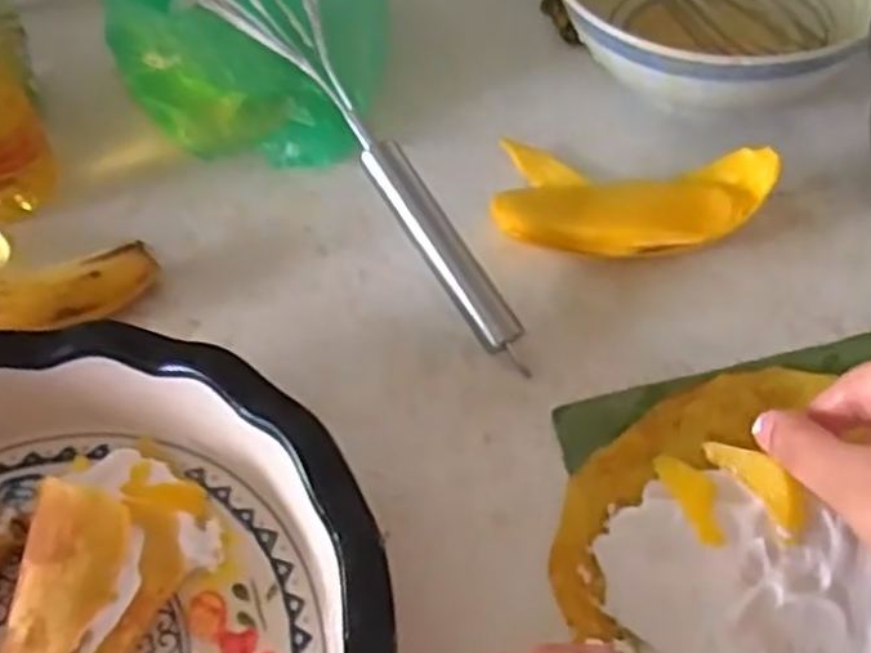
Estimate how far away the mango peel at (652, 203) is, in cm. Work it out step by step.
Endpoints: (493, 198), (762, 205)
Physical size ≈ 12.5 cm
Size in the image = sqrt((762 - 493)^2 + (205 - 198)^2) = 269 px
Focal length ≈ 920 px
Distance = focal length * physical size / size in the image = 920 * 12.5 / 269 = 42.8 cm
